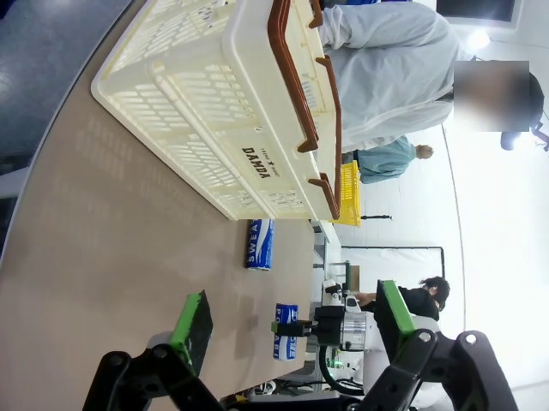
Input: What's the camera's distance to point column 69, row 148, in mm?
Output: About 252 mm
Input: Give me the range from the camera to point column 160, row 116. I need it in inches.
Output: About 12.0 in
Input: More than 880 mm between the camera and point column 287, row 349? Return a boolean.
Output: False
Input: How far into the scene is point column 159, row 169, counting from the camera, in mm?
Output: About 392 mm
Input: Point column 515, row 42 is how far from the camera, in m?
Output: About 3.796 m
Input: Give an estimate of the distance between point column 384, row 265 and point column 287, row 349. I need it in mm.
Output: About 4064 mm
